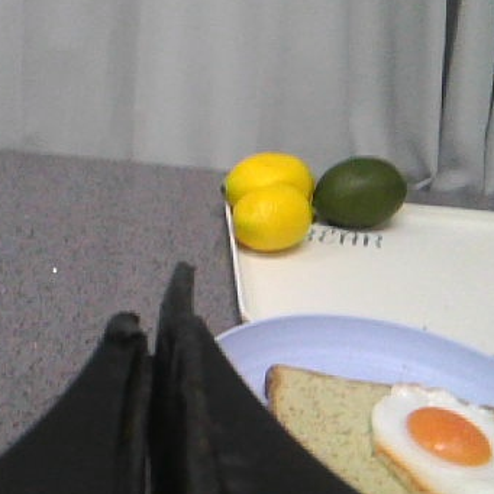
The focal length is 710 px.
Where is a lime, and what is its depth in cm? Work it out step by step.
Pixel: (361, 191)
Opposite edges: (313, 192), (406, 192)
Apparent size = 406 − 313 = 93 px
Actual size ≈ 8.3 cm
Depth = focal length × actual size ÷ apparent size = 710 × 8.3 ÷ 93 = 63.4 cm
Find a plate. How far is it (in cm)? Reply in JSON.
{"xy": [345, 345], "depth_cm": 45.4}
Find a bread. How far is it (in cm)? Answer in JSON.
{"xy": [323, 409], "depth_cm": 37.9}
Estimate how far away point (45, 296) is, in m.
0.509
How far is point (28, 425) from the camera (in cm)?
38.3
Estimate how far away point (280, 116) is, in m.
0.785
